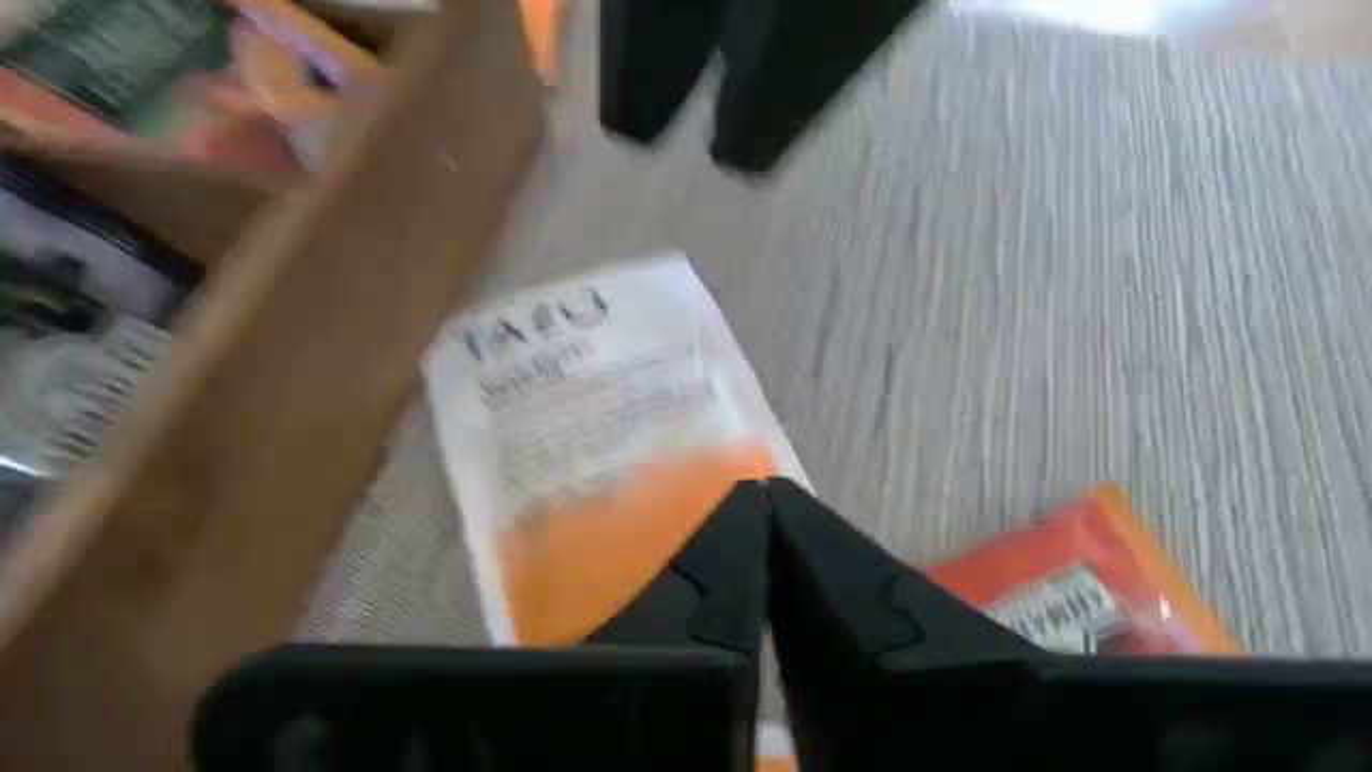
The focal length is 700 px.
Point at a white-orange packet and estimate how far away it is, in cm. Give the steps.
Position in the image: (590, 429)
Edges: (459, 509), (747, 360)
Apparent span = √((747 − 459)² + (509 − 360)²) = 324 px
Physical span ≈ 6.8 cm
Depth = focal length × physical span ÷ apparent span = 700 × 6.8 ÷ 324 = 14.7 cm
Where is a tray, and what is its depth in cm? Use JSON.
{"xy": [279, 408], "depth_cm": 11.1}
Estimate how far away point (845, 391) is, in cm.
15.2
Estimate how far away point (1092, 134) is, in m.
0.201
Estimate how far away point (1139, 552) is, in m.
0.130
